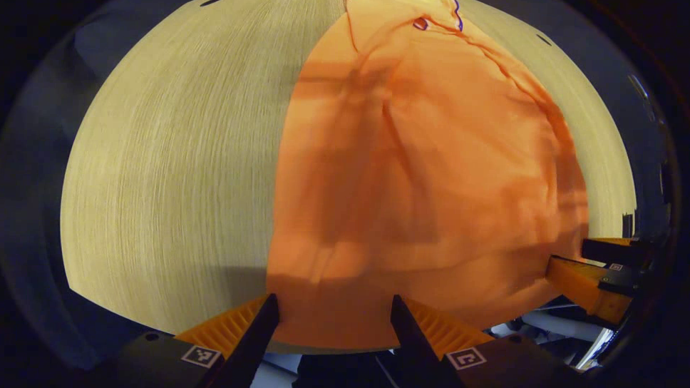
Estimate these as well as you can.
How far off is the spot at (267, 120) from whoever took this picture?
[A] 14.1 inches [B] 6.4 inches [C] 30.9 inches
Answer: B
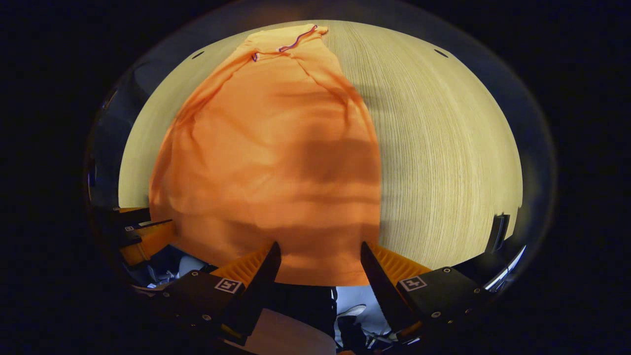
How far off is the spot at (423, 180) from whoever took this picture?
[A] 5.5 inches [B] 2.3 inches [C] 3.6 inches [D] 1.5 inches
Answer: A
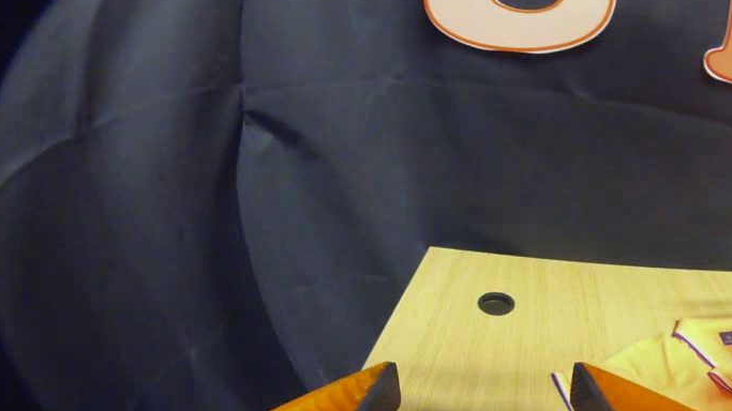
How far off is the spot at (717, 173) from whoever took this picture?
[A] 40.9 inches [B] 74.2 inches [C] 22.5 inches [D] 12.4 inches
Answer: D
